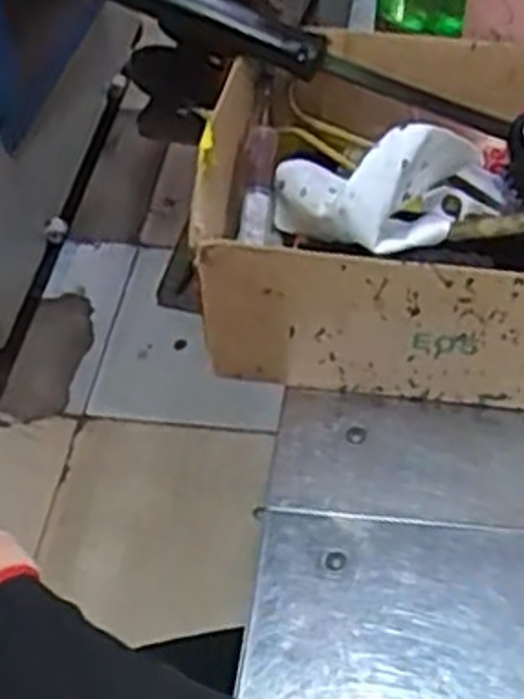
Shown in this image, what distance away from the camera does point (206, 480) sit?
1500 mm

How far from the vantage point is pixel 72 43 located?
151.4 centimetres

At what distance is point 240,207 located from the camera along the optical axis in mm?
611

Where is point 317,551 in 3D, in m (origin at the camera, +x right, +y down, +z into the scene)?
(0.029, 0.104, 0.517)

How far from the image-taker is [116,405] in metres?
1.54

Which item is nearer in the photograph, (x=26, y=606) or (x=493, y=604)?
(x=26, y=606)

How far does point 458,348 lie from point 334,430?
0.09 meters

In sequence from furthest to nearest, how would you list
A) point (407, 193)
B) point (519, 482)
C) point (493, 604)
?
point (407, 193), point (519, 482), point (493, 604)

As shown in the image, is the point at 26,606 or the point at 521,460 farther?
the point at 521,460

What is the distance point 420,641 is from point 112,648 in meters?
0.22

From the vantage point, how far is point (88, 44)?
1.72 m

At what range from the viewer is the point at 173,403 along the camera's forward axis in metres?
1.53

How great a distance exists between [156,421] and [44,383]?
221 mm

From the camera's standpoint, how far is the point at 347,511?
537mm

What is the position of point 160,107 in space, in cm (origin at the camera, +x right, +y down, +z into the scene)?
(-13.9, -33.2, 148.2)

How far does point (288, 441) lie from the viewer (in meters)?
0.57

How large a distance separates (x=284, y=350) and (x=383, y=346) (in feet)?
0.18

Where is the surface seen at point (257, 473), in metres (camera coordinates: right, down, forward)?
(-0.006, 0.179, 1.471)

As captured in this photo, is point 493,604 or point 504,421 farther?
point 504,421

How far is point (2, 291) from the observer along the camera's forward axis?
1.56 metres

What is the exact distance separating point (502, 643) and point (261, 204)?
28.6cm

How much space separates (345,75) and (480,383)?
206 millimetres

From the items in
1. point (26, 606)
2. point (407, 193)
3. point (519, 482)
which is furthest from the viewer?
point (407, 193)
